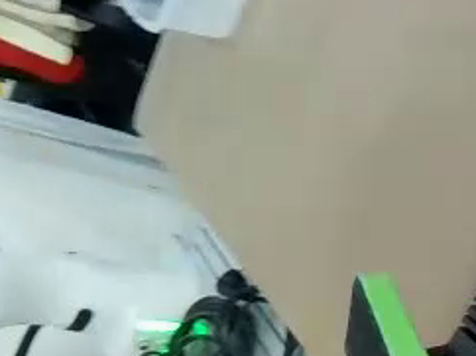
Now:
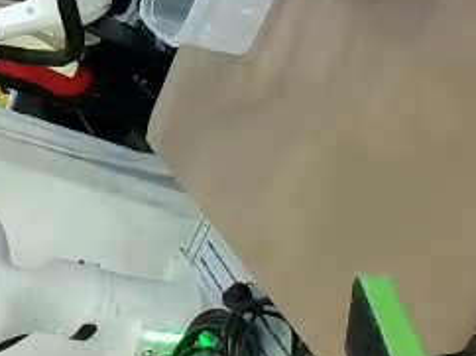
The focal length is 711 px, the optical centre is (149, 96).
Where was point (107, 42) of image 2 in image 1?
[101, 26]
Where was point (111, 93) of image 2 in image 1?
[105, 77]
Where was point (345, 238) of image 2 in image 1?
[329, 225]
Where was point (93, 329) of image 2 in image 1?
[90, 316]
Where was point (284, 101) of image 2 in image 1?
[266, 84]
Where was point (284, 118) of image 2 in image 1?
[267, 102]
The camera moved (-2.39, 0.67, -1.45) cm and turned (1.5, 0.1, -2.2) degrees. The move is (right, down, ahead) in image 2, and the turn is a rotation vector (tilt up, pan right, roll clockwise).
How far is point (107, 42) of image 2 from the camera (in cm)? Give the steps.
Match in image 1: (101, 26)
Lens distortion: small
With the camera's turn undone = (101, 26) rotated by (-1.5, -0.1, 2.2) degrees = (102, 43)
Disparity in x = 102 - 107 = -5 px, too small to triangulate
Depth by eye ≈ 223.6 cm
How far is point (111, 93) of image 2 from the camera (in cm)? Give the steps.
Match in image 1: (105, 77)
Lens distortion: small
With the camera's turn undone = (105, 77) rotated by (-1.5, -0.1, 2.2) degrees = (104, 94)
Disparity in x = 104 - 111 = -7 px, too small to triangulate
Depth by eye ≈ 232.8 cm
